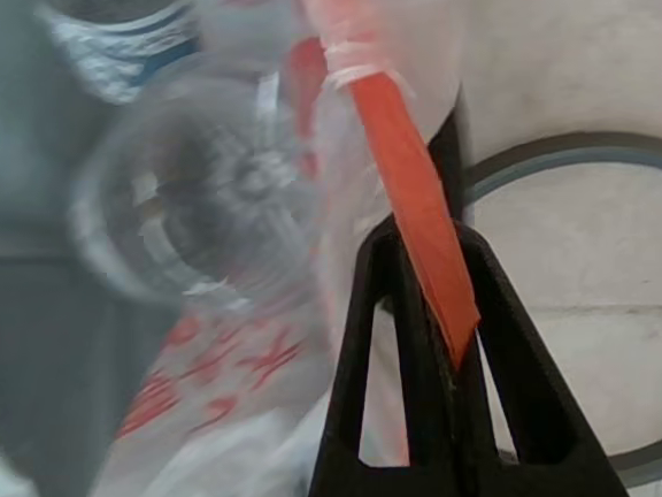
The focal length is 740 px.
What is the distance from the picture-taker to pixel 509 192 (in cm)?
43.0

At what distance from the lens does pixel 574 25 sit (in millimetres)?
380

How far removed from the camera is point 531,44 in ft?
1.268

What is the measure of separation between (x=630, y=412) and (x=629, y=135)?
19.9 cm

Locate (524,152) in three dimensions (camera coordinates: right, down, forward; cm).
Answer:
(10.9, -5.4, 41.2)

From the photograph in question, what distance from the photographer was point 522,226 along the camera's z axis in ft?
1.437

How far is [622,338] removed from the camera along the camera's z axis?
1.519 feet

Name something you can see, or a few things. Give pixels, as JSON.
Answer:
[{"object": "orange handle", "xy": [410, 161]}]

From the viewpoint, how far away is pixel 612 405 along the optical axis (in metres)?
0.487

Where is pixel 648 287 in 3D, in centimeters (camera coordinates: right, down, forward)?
(19.7, 2.4, 44.4)

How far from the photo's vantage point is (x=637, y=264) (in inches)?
17.27

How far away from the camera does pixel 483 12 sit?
38.2 centimetres
